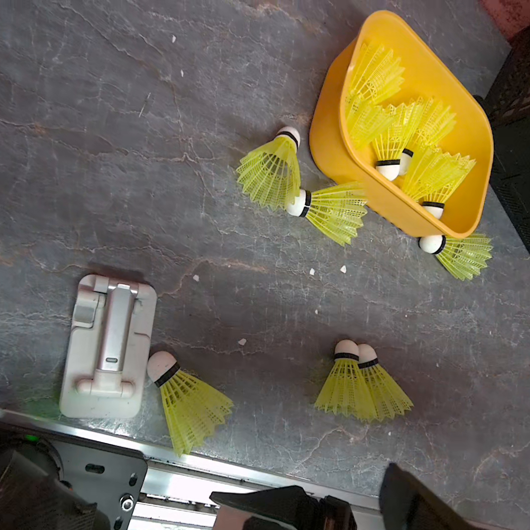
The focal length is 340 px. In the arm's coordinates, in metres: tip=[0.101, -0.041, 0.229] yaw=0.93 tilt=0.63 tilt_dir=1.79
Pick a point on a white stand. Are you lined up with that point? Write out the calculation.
White stand: pixel (108, 345)
Where the gripper would land if it went straight down: (116, 365)
Gap right in the image ~ -0.006 m
Gap up in the image ~ 0.017 m
Image right, in the arm's axes = (cos(yaw), sin(yaw)) = (cos(0.93), sin(0.93)) = (0.598, 0.802)
Image up, in the arm's axes = (-sin(yaw), cos(yaw)) = (-0.802, 0.598)
Move = gap right * image right + gap up * image up = -0.006 * (0.598, 0.802) + 0.017 * (-0.802, 0.598) = (-0.017, 0.005) m
New position = tip + move = (0.101, -0.041) + (-0.017, 0.005) = (0.084, -0.036) m
Distance to move = sqrt((-0.017)**2 + 0.005**2) = 0.018 m
Lined up (within 0.02 m)? 0.018 < 0.02, so yes
